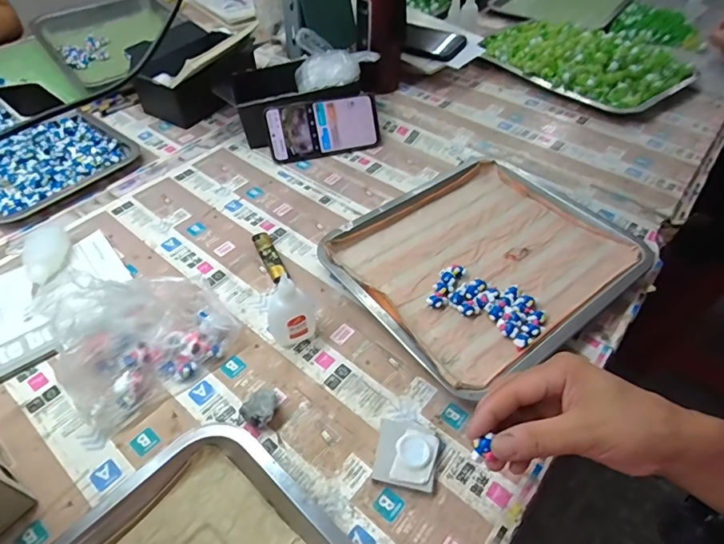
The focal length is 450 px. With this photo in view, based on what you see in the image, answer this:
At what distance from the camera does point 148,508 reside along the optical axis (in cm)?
35.1

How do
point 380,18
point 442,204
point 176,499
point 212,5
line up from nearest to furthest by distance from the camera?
point 176,499
point 442,204
point 380,18
point 212,5

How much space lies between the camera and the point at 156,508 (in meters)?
0.349

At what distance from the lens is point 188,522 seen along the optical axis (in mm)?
341

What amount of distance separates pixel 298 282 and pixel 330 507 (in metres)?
0.236

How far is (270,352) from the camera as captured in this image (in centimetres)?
44.7

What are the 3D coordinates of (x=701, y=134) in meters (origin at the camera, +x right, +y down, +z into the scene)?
(0.463, -0.187, 0.616)

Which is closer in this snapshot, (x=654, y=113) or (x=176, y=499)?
(x=176, y=499)

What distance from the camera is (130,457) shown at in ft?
1.234

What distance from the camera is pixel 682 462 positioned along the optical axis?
27.7 cm

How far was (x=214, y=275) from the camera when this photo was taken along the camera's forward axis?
512 mm

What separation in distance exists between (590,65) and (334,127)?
392 millimetres

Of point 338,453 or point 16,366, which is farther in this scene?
point 16,366

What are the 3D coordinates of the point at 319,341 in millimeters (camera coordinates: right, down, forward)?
(-43, 70, 456)

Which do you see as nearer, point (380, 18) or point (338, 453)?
point (338, 453)

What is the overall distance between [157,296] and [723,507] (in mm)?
471

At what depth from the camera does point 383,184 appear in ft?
2.015

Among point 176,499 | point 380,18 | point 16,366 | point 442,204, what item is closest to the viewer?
point 176,499

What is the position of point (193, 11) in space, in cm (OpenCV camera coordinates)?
(-35.2, -54.4, 94.6)

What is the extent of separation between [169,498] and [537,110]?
2.234ft

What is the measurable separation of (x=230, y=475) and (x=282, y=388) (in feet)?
0.285

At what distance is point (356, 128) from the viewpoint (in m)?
0.653

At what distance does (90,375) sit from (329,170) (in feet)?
1.277
